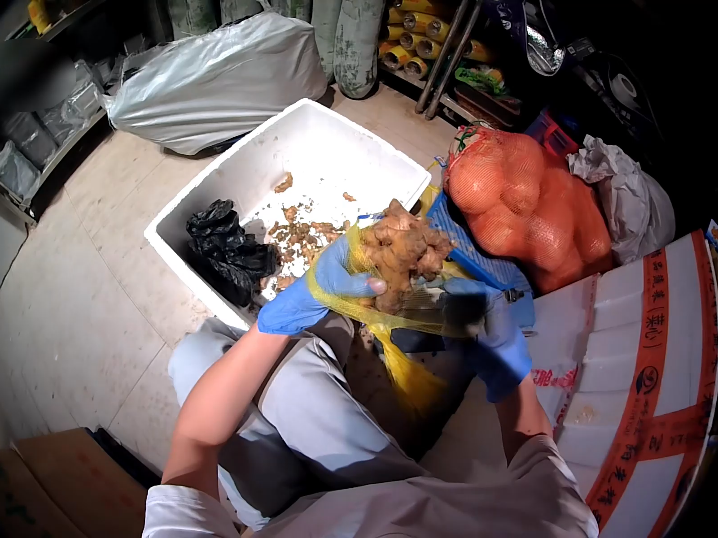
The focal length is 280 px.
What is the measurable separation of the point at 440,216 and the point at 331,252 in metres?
0.625

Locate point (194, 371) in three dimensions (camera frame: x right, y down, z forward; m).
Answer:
(-0.209, 0.133, 0.290)

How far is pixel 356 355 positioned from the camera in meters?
0.795

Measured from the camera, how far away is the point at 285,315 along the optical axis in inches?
10.71

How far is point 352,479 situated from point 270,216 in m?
0.760

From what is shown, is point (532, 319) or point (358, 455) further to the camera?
point (532, 319)

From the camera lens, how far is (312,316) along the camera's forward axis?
0.927 ft

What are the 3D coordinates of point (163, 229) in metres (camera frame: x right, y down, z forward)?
(-0.452, -0.096, 0.521)

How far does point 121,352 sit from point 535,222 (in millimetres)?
1280

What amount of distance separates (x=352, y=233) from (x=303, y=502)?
1.264 ft

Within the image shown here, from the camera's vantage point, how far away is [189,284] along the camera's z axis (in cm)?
48.2

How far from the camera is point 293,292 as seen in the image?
27.0 cm

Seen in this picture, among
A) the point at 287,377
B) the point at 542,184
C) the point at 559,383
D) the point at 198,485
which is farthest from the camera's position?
the point at 542,184

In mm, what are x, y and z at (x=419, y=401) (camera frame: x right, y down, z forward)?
(190, 394, 749)

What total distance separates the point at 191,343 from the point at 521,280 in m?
0.899

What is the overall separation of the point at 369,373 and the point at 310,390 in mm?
514

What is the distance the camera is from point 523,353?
229 millimetres

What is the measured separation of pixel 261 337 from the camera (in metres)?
0.267

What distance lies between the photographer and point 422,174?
675 mm

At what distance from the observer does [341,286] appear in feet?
0.782

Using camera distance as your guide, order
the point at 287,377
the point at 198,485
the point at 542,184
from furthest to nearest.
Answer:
the point at 542,184
the point at 287,377
the point at 198,485

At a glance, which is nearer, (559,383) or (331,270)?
(331,270)

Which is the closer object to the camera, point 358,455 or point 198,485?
point 198,485
